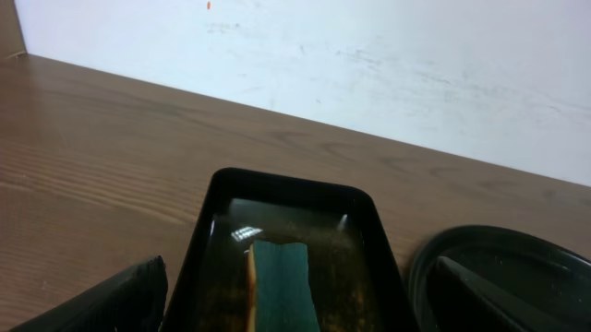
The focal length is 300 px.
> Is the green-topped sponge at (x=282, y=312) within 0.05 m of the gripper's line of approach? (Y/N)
N
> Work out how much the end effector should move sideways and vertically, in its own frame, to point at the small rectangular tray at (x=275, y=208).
left: 0.027 m / down: 0.130 m
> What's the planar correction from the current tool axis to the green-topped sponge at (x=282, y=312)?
left: 0.011 m / down: 0.124 m
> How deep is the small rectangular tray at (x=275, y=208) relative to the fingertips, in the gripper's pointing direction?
0.229 m
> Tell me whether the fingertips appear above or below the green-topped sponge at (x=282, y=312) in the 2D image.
above
